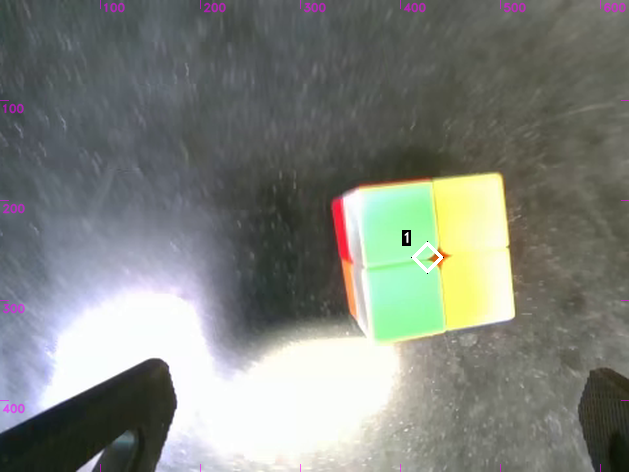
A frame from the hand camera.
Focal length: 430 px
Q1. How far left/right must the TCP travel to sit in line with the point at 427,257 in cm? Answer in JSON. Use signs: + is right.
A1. {"right_cm": 1.5}

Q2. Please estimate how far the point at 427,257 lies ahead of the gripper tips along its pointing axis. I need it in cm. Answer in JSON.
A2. {"result_cm": 4.8}

